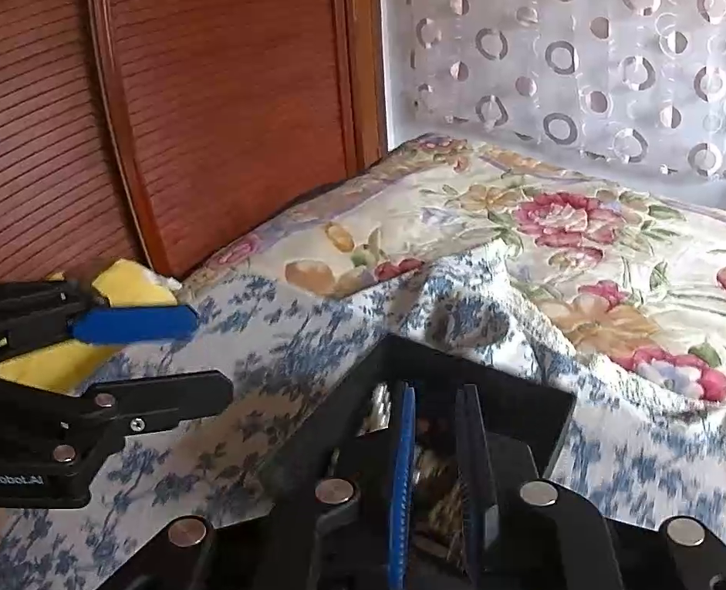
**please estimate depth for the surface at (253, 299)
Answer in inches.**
Maybe 17.8 inches.

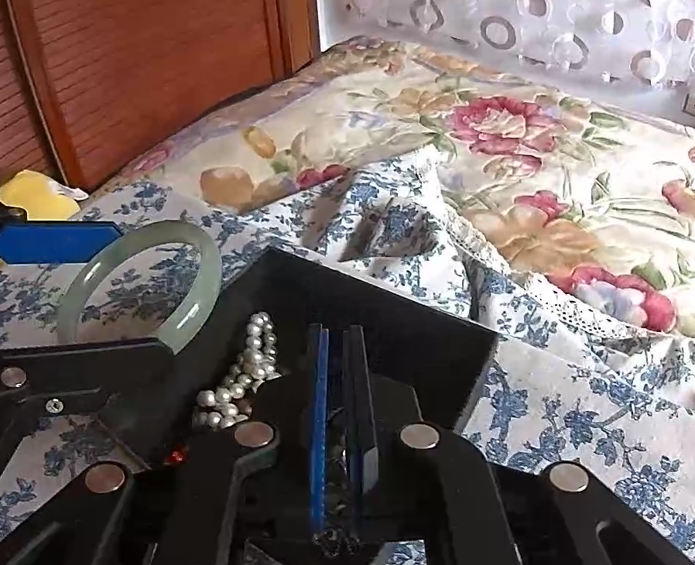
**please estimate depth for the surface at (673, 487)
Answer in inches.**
Maybe 7.2 inches.

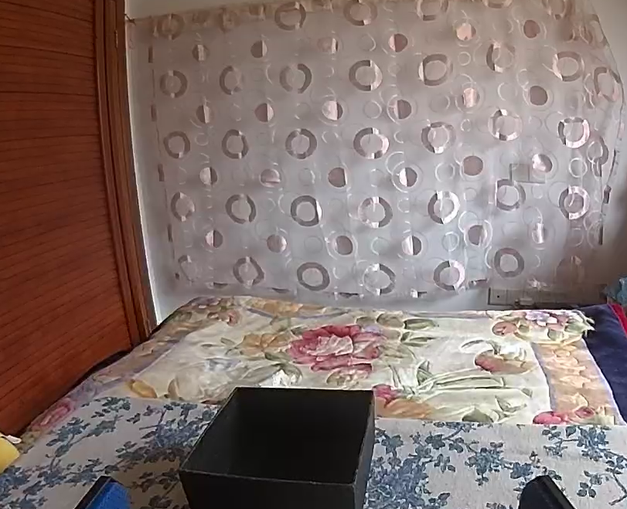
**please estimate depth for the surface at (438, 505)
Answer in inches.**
Maybe 12.4 inches.

